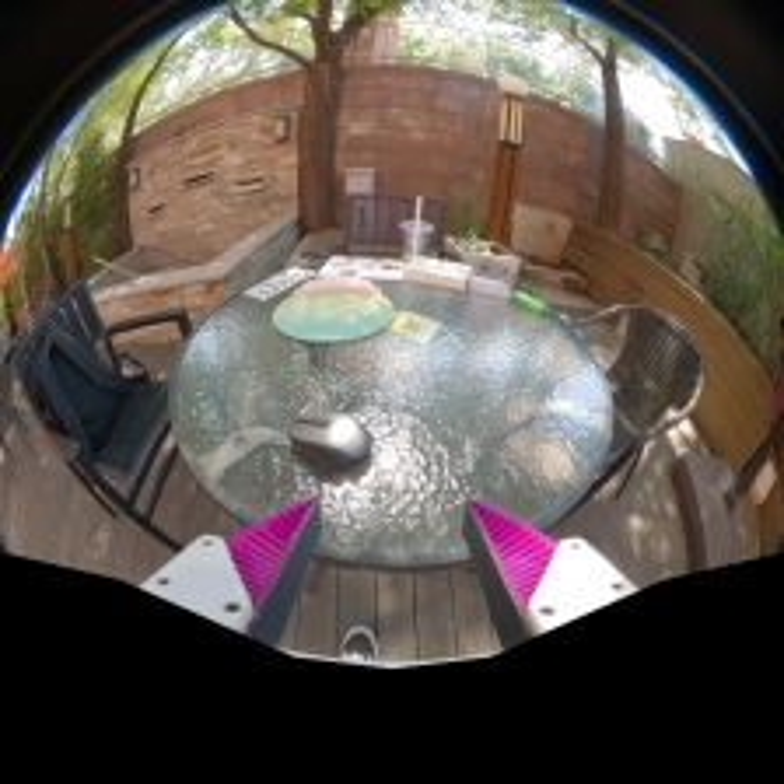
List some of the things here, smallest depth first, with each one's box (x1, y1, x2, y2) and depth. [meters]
- gray computer mouse: [287, 410, 371, 480]; 0.299 m
- yellow card: [388, 312, 441, 343]; 0.536 m
- green marker: [511, 290, 550, 315]; 0.643 m
- white box: [402, 256, 472, 290]; 0.691 m
- clear plastic cup: [399, 220, 434, 262]; 0.742 m
- black outdoor chair: [312, 192, 452, 266]; 1.304 m
- white box: [343, 168, 374, 192]; 2.737 m

